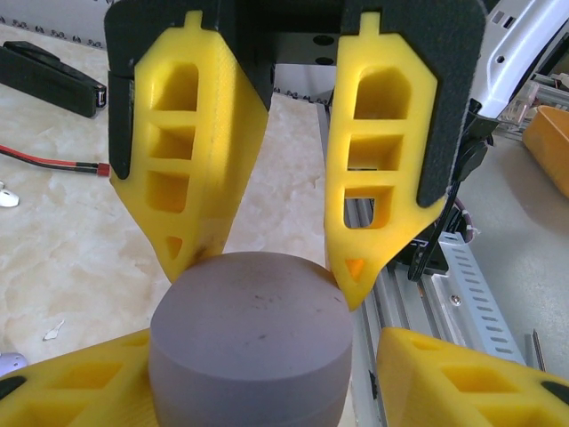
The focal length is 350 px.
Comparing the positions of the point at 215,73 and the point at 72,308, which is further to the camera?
the point at 72,308

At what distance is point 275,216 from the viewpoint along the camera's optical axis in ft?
1.20

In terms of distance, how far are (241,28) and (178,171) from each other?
0.04m

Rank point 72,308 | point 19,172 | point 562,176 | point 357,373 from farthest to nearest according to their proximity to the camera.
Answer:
point 562,176 > point 19,172 > point 357,373 > point 72,308

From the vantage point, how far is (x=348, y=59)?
0.07 m

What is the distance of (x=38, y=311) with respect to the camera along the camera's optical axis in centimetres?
24.0

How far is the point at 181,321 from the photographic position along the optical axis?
6.6cm

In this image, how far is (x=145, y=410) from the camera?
0.07 m

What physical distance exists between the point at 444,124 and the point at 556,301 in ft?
1.44

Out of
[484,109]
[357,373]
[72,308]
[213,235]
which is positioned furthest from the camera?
[484,109]

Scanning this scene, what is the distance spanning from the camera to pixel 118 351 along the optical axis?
0.07 meters

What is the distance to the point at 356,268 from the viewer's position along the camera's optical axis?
83 mm

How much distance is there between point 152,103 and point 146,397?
0.06 meters

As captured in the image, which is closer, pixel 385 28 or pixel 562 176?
pixel 385 28

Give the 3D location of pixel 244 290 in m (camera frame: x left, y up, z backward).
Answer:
(0.007, -0.016, -0.074)

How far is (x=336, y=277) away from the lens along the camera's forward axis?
8.4cm

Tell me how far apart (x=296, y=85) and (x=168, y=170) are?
0.61 metres

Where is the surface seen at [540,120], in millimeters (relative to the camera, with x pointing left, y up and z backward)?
(-478, 175, -632)

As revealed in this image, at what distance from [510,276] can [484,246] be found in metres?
0.04

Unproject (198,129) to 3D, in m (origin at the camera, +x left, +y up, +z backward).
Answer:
(0.018, 0.019, -0.077)

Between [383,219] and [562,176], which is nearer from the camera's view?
[383,219]

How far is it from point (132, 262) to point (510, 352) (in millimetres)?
346

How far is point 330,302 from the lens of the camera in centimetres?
7.5
